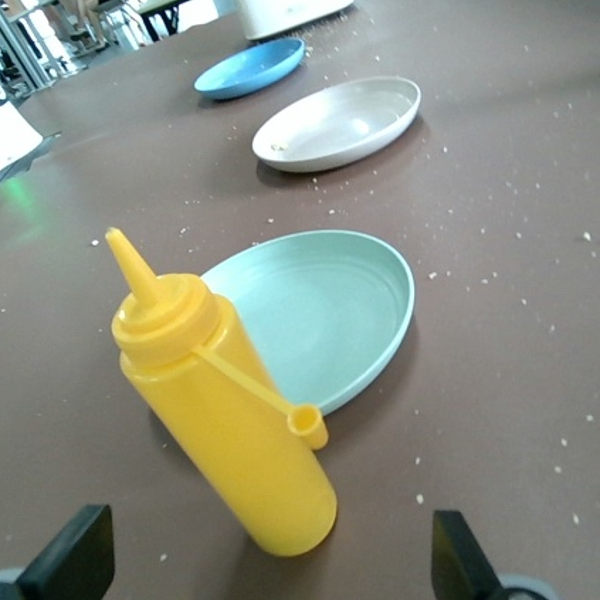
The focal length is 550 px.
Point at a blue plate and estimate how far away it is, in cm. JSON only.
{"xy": [230, 84], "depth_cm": 93.1}
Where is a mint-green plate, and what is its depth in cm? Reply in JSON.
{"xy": [325, 298], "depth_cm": 41.2}
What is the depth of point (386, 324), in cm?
36.5
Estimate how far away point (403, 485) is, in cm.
28.4
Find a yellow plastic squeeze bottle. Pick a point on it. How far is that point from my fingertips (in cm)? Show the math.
Where the fingertips would meet: at (278, 521), depth ≈ 16.4 cm
Yellow plastic squeeze bottle: at (192, 362), depth ≈ 18.8 cm
Forward = object depth − fingertip depth = 18.8 − 16.4 = 2.4 cm
Right of the fingertips ≈ -3.1 cm
Down from the fingertips ≈ -4.6 cm
Total distance = √(forward² + right² + down²) = √(2.4² + (-3.1)² + (-4.6)²) = 6.0 cm
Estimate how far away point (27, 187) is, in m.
0.89
